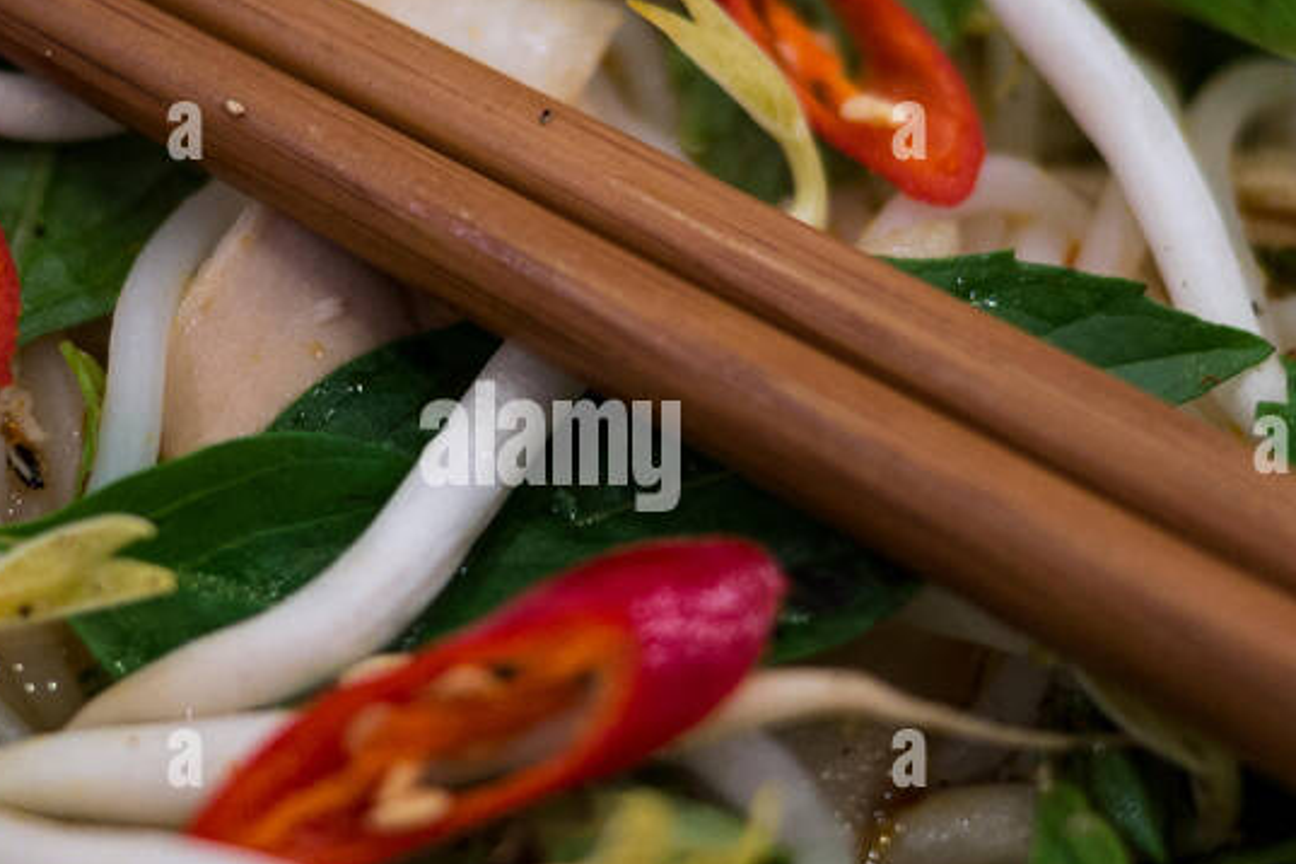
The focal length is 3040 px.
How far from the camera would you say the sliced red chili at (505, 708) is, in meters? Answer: 0.172 m
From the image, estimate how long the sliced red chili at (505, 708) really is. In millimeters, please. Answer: 36 mm
